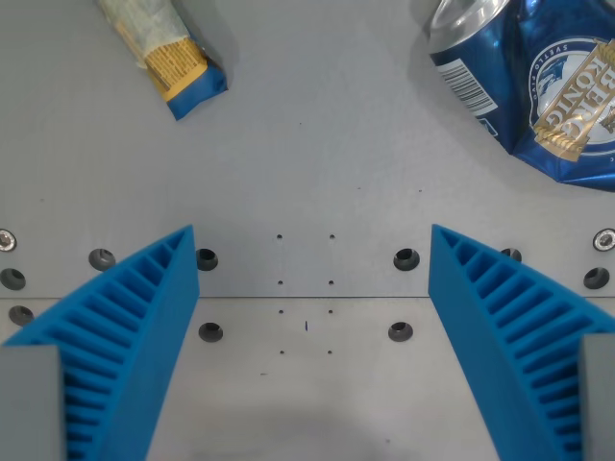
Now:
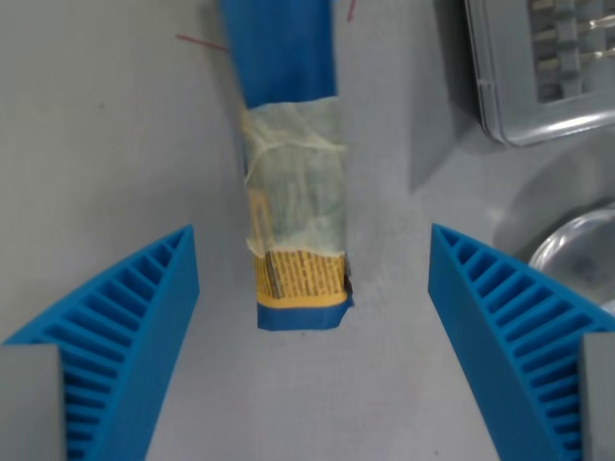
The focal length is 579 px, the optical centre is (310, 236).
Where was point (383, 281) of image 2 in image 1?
[342, 67]
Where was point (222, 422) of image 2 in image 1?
[264, 207]
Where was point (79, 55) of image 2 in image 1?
out of view
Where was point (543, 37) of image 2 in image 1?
out of view
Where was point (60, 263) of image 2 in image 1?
[125, 113]
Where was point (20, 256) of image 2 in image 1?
[99, 114]
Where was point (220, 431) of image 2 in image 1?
[264, 215]
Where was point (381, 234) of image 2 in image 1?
[329, 31]
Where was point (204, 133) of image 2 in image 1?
out of view
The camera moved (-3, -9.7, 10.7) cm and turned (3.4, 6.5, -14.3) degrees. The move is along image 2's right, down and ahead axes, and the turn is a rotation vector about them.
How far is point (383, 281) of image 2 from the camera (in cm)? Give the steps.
In image 1: (342, 67)
Lens distortion: small
Without the rotation = (342, 67) rotated by (-3.4, -6.5, 14.3) degrees = (313, 109)
Disparity in y = 109 - 281 = -172 px
Pixels from centre = 109 - 236 = -127 px
Depth = (focal length · move down - pixels from centre · move ahead) / disparity = (579 · (-9.7) - (-127) · 10.7) / (-172) = (-5616.3 - (-1358.9)) / (-172) = -4257.4 / (-172) = 24.8 cm
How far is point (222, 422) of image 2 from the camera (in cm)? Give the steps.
In image 1: (264, 207)
Lens distortion: small
Without the rotation = (264, 207) rotated by (-3.4, -6.5, 14.3) degrees = (202, 222)
Disparity in y = 222 - 422 = -200 px
Pixels from centre = 222 - 236 = -14 px
Depth = (focal length · move down - pixels from centre · move ahead) / disparity = (579 · (-9.7) - (-14) · 10.7) / (-200) = (-5616.3 - (-149.8)) / (-200) = -5466.5 / (-200) = 27.3 cm
